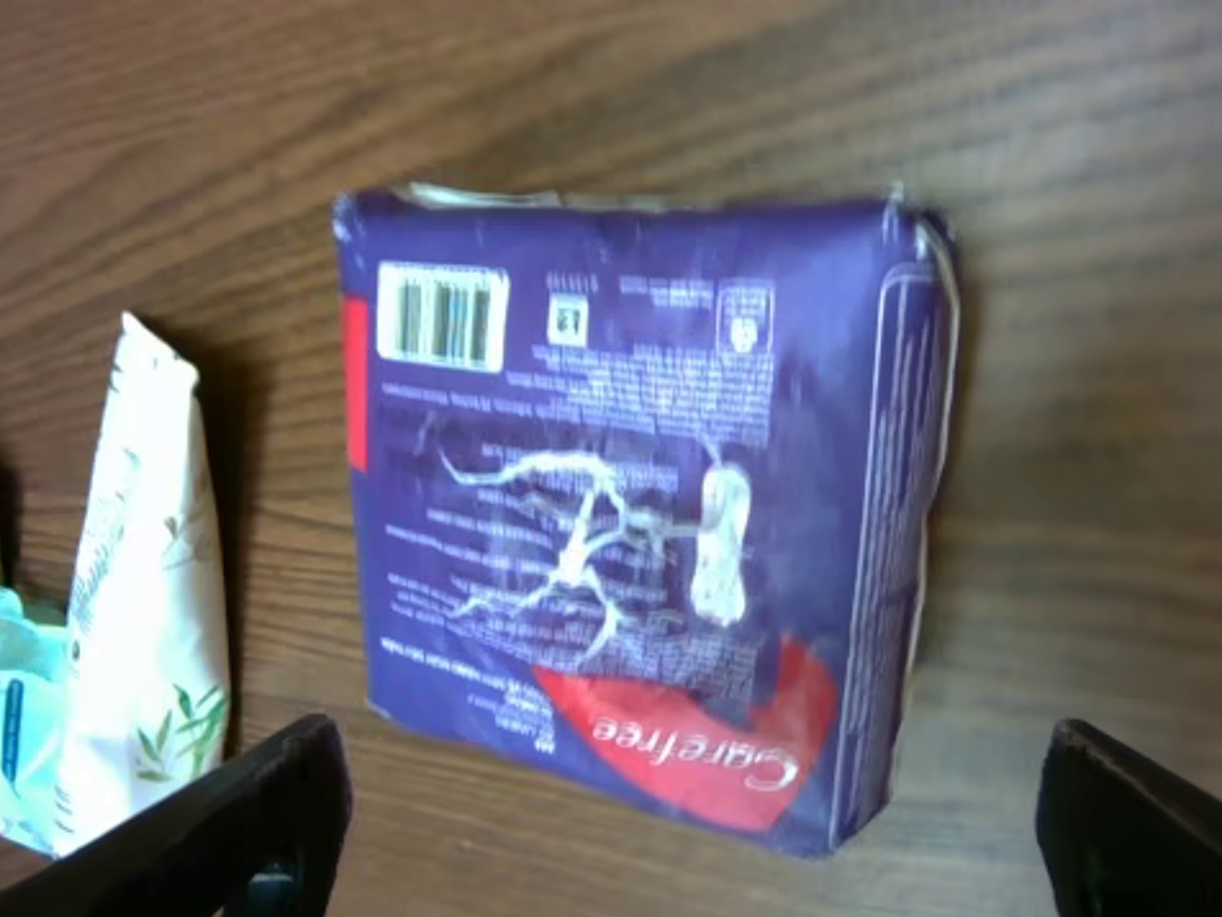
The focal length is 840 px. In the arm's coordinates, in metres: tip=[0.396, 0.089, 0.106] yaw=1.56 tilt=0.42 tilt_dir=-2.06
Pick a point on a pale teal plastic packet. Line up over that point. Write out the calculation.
Pale teal plastic packet: pixel (3, 651)
Going straight down, the gripper lands at: (814, 579)
Offset right in the image ≈ -0.316 m
Offset up in the image ≈ -0.090 m
Image right, in the arm's axes = (cos(yaw), sin(yaw)) = (cos(1.56), sin(1.56)) = (0.011, 1.000)
Image up, in the arm's axes = (-sin(yaw), cos(yaw)) = (-1.000, 0.011)
Move = offset right × image right + offset up × image up = -0.316 × (0.011, 1.000) + (-0.090) × (-1.000, 0.011) = (0.087, -0.317) m
New position = tip + move = (0.396, 0.089) + (0.087, -0.317) = (0.483, -0.228) m
Length of the move = √(0.087² + (-0.317)²) = 0.329 m
Lined up already (within 0.02 m)? 0.329 ≥ 0.02, so no
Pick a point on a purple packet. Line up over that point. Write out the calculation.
Purple packet: pixel (653, 376)
Going straight down, the gripper lands at: (814, 579)
Offset right in the image ≈ -0.032 m
Offset up in the image ≈ 0.035 m
Image right, in the arm's axes = (cos(yaw), sin(yaw)) = (cos(1.56), sin(1.56)) = (0.011, 1.000)
Image up, in the arm's axes = (-sin(yaw), cos(yaw)) = (-1.000, 0.011)
Move = offset right × image right + offset up × image up = -0.032 × (0.011, 1.000) + 0.035 × (-1.000, 0.011) = (-0.035, -0.032) m
New position = tip + move = (0.396, 0.089) + (-0.035, -0.032) = (0.361, 0.057) m
Length of the move = √((-0.035)² + (-0.032)²) = 0.047 m
Lined up already (within 0.02 m)? 0.047 ≥ 0.02, so no
